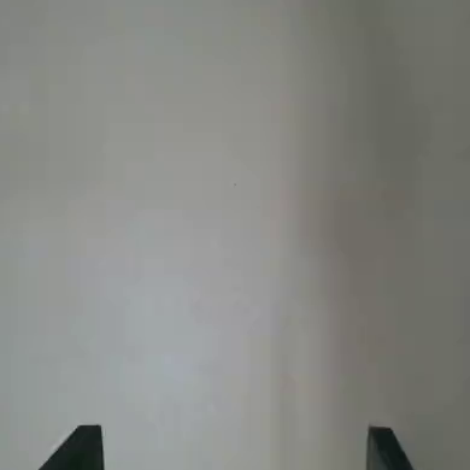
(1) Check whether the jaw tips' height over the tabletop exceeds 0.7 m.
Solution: no
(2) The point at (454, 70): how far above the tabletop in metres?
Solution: 0.000
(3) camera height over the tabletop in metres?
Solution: 0.574
